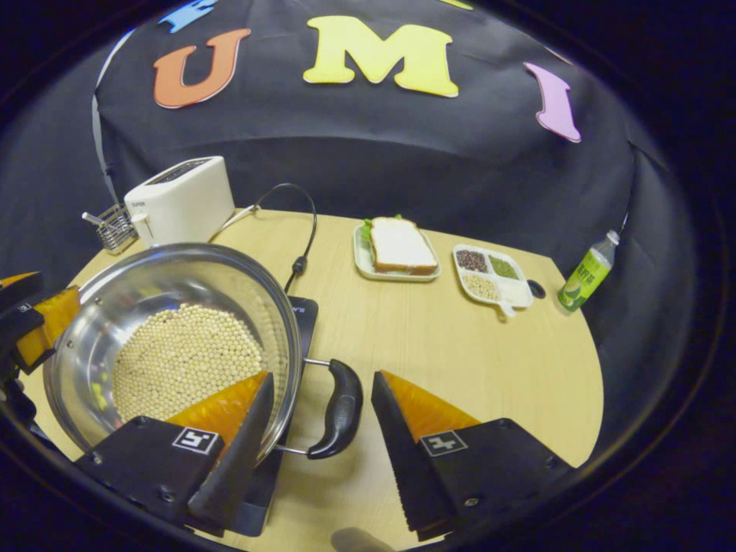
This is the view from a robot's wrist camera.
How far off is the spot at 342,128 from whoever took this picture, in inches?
18.6 inches
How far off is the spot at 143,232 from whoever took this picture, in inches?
10.7 inches
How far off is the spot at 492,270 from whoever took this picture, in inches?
17.3 inches
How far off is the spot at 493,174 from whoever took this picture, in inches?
21.0 inches
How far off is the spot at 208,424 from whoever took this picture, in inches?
2.7 inches
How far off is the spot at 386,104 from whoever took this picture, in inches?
17.1 inches
